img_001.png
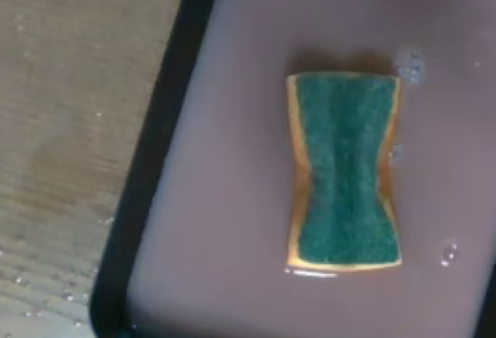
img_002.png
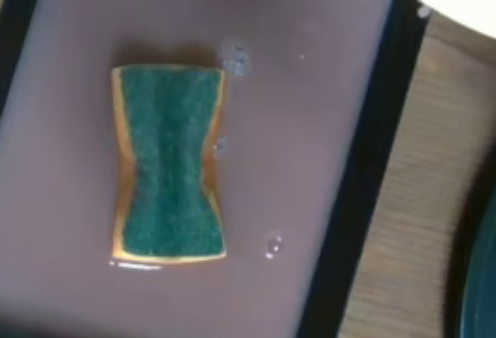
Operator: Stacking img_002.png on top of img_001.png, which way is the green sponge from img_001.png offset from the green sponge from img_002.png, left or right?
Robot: Right.
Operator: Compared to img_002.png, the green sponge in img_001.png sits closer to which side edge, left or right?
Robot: Right.
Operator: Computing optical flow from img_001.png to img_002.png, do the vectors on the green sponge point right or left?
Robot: Left.
